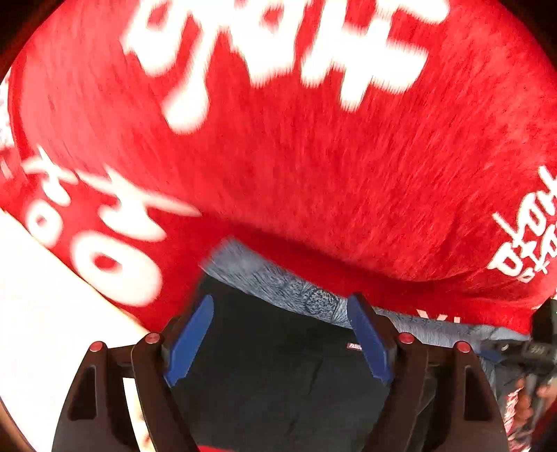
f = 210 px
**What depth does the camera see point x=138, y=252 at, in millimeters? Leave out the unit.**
191

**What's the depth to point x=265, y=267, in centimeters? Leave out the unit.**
20.2

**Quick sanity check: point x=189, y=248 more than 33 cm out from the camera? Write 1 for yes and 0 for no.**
0

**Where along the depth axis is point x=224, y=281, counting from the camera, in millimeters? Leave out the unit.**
188

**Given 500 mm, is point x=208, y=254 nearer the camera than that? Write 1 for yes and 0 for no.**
1

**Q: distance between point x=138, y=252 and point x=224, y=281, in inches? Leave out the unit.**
4.0

